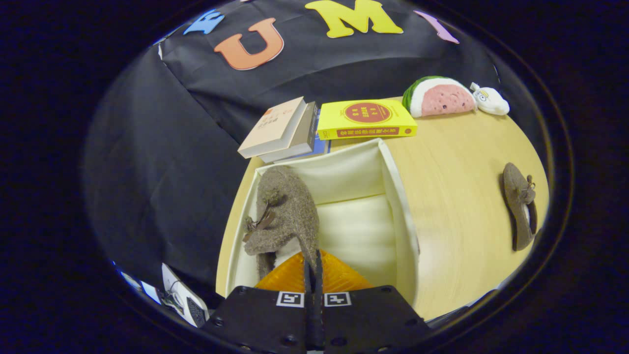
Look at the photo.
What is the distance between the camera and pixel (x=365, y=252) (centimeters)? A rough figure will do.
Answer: 23 cm
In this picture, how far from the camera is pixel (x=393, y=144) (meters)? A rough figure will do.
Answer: 0.37 m
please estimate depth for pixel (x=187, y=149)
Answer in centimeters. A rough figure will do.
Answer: 57 cm
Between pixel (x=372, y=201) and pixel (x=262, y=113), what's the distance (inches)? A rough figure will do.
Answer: 29 in
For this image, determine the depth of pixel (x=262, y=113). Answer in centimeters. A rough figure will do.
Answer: 72 cm
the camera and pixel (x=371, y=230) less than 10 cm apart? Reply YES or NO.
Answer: NO
